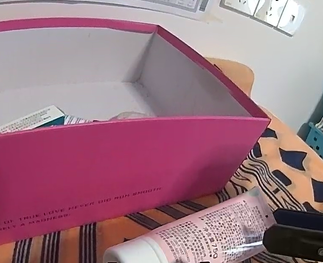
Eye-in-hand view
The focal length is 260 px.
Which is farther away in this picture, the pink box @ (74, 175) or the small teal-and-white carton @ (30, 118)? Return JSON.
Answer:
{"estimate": "small teal-and-white carton"}
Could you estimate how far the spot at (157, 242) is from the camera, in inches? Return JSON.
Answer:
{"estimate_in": 4.7}
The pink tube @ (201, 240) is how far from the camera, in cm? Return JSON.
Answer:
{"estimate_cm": 13.2}
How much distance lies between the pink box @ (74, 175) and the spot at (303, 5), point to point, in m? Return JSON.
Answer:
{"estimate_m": 0.634}
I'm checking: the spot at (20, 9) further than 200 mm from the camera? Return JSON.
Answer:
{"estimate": true}
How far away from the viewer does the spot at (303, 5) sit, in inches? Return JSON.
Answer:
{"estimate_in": 20.4}
